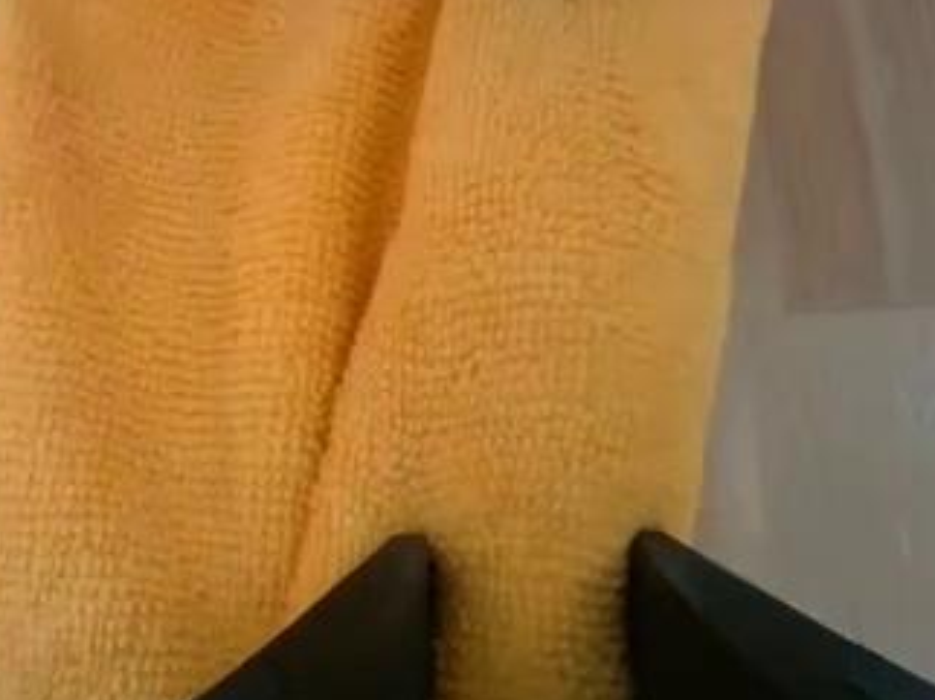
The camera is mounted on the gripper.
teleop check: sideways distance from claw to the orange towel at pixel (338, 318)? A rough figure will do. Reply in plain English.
Compared with the fingertips, the orange towel at pixel (338, 318) sits off to the side by 0.02 metres to the left.
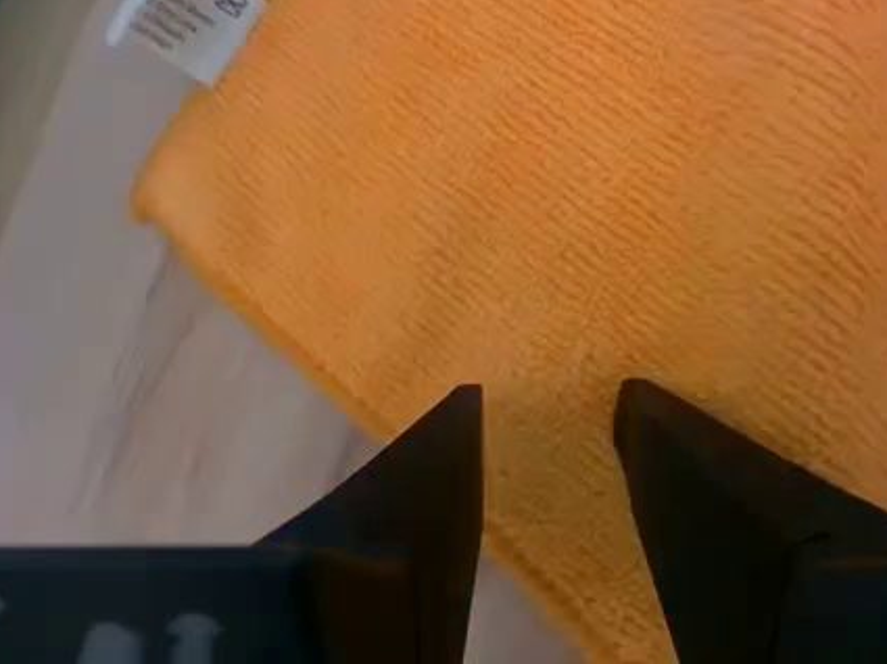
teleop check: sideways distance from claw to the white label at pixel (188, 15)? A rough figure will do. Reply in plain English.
Compared with the fingertips, the white label at pixel (188, 15) sits off to the side by 0.07 metres to the left.
